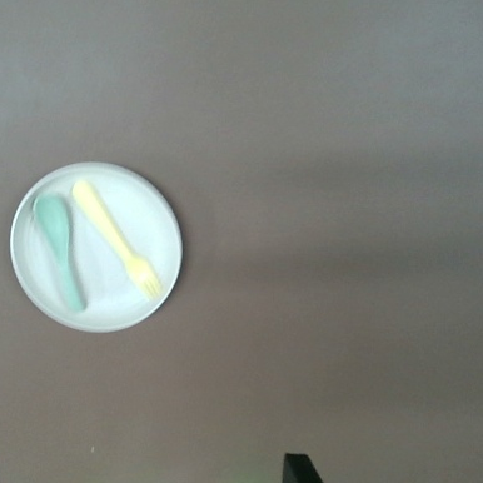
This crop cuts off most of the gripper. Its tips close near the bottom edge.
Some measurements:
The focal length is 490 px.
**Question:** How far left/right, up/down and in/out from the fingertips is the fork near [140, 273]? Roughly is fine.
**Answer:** Left 27 millimeters / up 55 millimeters / forward 426 millimeters

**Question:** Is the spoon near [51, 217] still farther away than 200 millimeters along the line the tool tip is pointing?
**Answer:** Yes

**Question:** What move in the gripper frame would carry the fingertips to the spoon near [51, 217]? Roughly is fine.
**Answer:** Left 129 millimeters / up 121 millimeters / forward 409 millimeters

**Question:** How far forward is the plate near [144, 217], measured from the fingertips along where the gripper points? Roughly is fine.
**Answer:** 411 millimeters

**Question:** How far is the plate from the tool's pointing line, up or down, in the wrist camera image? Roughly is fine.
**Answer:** Up 121 millimeters

